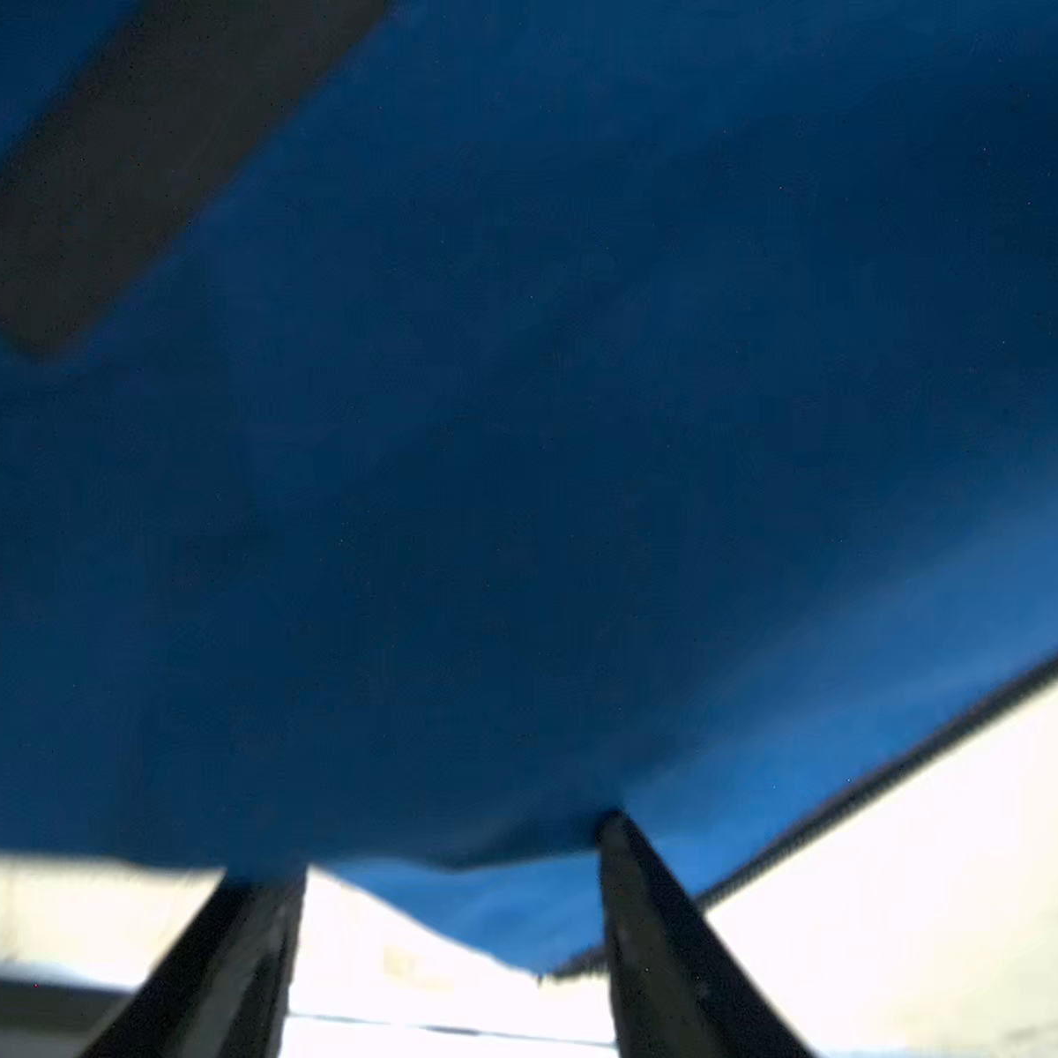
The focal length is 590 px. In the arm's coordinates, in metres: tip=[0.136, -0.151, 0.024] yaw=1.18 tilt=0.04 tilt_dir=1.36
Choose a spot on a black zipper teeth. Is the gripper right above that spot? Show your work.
Black zipper teeth: pixel (985, 714)
Going straight down, the gripper lands at: (440, 748)
Gap right in the image ≈ 0.101 m
Gap up in the image ≈ 0.008 m
Image right, in the arm's axes = (cos(yaw), sin(yaw)) = (cos(1.18), sin(1.18)) = (0.381, 0.925)
Image up, in the arm's axes = (-sin(yaw), cos(yaw)) = (-0.925, 0.381)
Move = gap right × image right + gap up × image up = 0.101 × (0.381, 0.925) + 0.008 × (-0.925, 0.381) = (0.031, 0.096) m
Goal = tip + move = (0.136, -0.151) + (0.031, 0.096) = (0.167, -0.055) m
Distance to move = √(0.031² + 0.096²) = 0.101 m
Lined up (within 0.02 m)? 0.101 ≥ 0.02, so no
